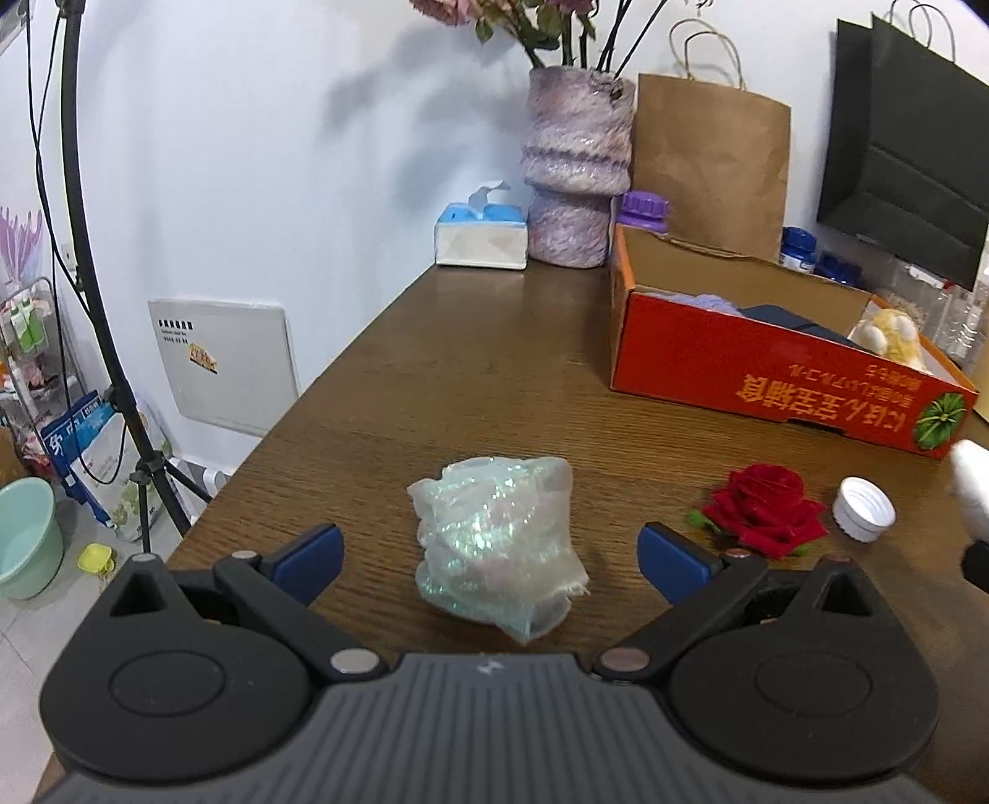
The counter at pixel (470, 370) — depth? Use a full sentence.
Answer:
The distance from the camera to the counter comes out to 31.4 centimetres.
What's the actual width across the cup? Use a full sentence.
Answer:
The breadth of the cup is about 5.0 centimetres.
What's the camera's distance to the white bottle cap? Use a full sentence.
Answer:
From the viewpoint of this photo, the white bottle cap is 18.8 centimetres away.
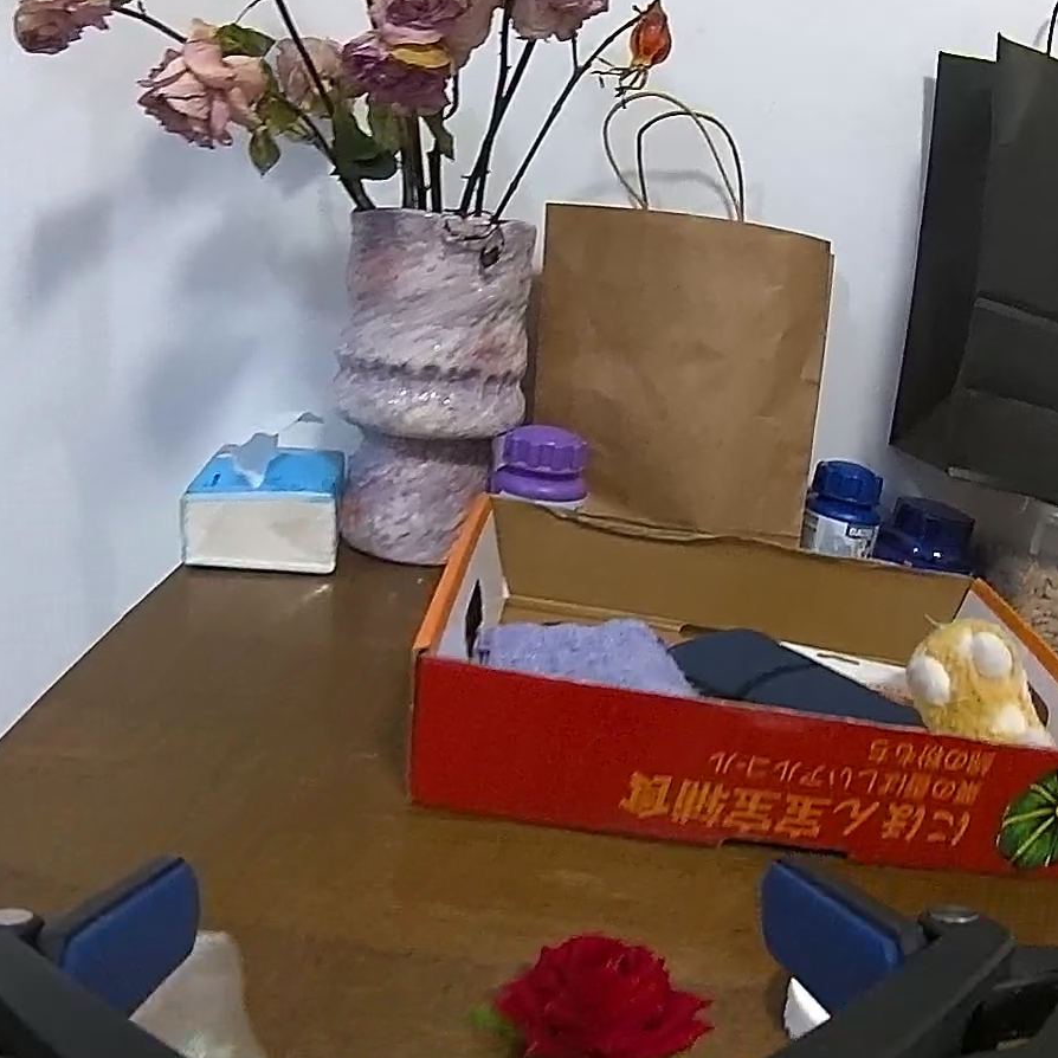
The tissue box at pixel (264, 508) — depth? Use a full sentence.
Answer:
The distance from the camera to the tissue box at pixel (264, 508) comes out to 55.0 centimetres.
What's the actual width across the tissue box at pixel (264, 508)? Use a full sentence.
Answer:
The breadth of the tissue box at pixel (264, 508) is about 10.3 centimetres.
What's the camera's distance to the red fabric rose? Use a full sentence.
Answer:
From the viewpoint of this photo, the red fabric rose is 23.3 centimetres away.
